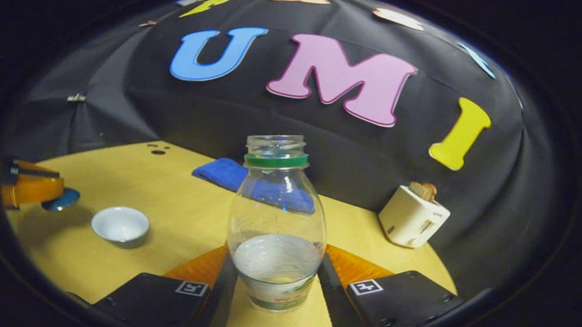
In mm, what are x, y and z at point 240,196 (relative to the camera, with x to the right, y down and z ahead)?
(-28, 21, 104)

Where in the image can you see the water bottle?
(276, 221)

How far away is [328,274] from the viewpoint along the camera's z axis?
0.092 metres

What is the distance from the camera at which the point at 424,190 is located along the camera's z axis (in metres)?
0.515

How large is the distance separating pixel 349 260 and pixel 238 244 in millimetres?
73

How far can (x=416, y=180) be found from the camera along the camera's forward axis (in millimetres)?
607

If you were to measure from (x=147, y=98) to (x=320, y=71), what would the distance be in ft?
2.284

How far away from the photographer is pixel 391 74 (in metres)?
0.522

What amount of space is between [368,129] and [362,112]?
6.6 cm

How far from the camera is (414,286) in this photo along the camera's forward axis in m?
0.060

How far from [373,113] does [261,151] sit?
592 millimetres

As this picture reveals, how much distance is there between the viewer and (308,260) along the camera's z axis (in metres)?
0.098

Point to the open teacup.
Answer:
(120, 224)

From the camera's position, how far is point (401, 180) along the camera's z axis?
62.1cm

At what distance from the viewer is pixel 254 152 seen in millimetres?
99

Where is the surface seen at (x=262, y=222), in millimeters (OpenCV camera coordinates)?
(-15, 35, 95)

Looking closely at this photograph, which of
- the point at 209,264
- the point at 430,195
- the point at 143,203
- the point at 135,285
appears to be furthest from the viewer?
the point at 430,195

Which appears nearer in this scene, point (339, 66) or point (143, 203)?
point (143, 203)

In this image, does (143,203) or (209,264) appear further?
(143,203)
